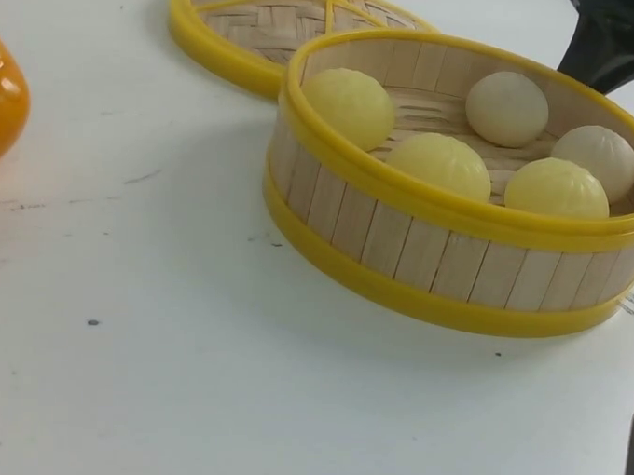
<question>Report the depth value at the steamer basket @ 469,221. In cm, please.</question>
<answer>36.7 cm, roughly.</answer>
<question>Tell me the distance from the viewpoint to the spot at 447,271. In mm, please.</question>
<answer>384 mm, roughly.</answer>
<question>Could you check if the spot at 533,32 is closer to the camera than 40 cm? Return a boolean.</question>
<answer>False</answer>
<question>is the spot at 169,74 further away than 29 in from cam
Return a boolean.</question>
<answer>False</answer>
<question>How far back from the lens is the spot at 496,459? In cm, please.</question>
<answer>It's 33.1 cm away.</answer>
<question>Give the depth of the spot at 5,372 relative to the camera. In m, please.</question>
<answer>The spot at 5,372 sits about 0.322 m away.</answer>
